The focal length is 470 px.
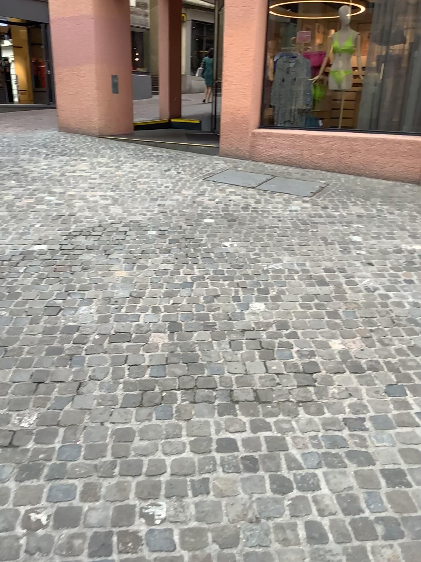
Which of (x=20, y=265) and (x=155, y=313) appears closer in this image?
(x=155, y=313)

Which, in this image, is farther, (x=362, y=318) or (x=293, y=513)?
(x=362, y=318)

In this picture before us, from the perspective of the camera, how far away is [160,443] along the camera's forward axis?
193cm

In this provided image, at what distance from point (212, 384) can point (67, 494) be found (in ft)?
2.73

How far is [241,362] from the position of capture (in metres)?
2.45

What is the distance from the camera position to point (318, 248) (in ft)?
12.4

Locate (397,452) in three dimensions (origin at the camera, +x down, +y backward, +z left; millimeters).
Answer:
(721, -1898, -762)

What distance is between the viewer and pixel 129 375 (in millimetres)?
2350

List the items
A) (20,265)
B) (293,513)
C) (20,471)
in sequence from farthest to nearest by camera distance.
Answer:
(20,265) → (20,471) → (293,513)

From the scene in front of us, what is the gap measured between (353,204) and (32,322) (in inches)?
138

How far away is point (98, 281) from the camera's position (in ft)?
10.6

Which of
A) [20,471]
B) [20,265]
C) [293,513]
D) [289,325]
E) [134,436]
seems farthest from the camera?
[20,265]

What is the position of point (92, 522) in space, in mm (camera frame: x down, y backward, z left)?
(855, -1611, 406)

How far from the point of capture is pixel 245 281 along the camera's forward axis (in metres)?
3.25

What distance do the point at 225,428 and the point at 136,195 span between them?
11.3 feet

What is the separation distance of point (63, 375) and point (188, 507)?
99 cm

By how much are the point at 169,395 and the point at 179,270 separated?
1.33 meters

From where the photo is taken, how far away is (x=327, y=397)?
7.22 feet

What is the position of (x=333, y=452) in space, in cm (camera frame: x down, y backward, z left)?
(72, -190, -50)

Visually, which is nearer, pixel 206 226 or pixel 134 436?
pixel 134 436

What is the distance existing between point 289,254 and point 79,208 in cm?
221

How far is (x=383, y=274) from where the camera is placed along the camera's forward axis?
3.36m

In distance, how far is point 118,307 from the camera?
2.93 meters
